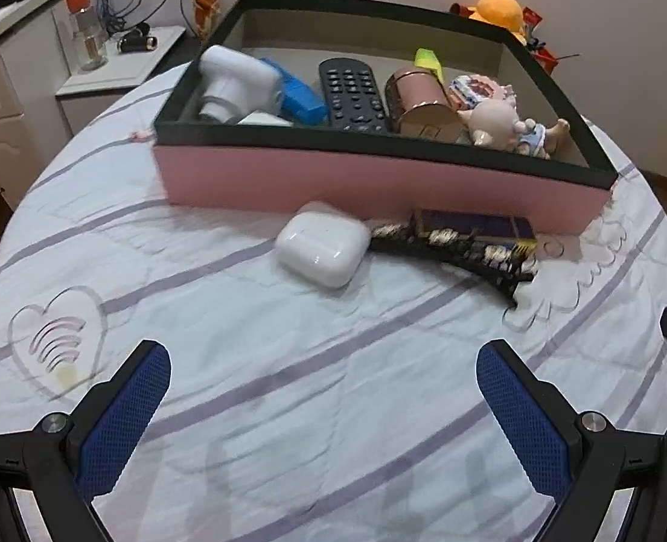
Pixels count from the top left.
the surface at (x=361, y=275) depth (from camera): 19.5 centimetres.
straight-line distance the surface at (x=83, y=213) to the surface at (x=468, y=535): 27.2 centimetres.
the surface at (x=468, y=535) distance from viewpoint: 12.5 centimetres.
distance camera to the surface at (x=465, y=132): 26.3 centimetres.
